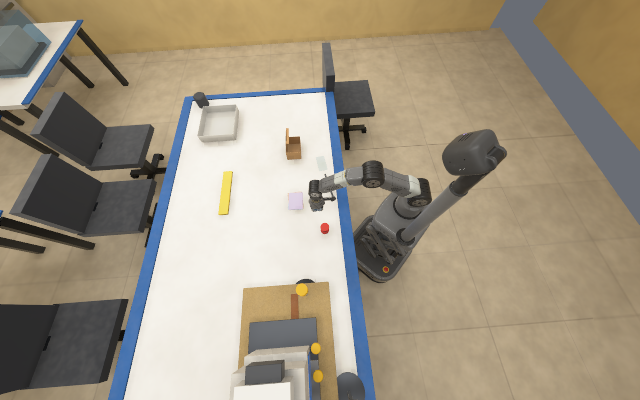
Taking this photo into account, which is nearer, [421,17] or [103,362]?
[103,362]

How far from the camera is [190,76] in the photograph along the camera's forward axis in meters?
3.174

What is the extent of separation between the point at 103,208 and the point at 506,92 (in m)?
4.420

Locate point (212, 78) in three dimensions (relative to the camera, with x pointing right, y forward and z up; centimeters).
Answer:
(-146.5, 314.7, 165.6)

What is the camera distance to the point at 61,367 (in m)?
1.333

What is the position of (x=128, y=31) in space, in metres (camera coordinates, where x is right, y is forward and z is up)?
(-2.633, 3.174, 2.316)

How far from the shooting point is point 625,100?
258.9 cm

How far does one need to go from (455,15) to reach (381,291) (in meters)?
3.917

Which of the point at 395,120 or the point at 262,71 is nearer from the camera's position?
the point at 395,120

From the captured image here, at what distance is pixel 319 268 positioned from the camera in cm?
131.7

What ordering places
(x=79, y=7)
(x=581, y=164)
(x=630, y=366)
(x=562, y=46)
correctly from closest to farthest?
(x=630, y=366), (x=581, y=164), (x=79, y=7), (x=562, y=46)

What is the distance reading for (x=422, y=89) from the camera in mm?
2978

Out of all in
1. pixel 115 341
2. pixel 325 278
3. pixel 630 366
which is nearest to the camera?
pixel 325 278

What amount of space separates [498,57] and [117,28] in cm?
525.0

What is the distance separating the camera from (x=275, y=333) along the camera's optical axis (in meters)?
1.152

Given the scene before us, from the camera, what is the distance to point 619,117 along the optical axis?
2649 mm

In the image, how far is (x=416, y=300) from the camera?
1913mm

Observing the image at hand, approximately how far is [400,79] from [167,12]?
3.174m

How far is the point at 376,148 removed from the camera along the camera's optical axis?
2.589 m

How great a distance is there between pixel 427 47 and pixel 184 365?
14.296 feet

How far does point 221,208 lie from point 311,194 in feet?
2.396

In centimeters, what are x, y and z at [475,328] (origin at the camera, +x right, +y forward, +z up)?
(122.5, 181.9, -101.2)

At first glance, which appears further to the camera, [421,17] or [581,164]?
[421,17]
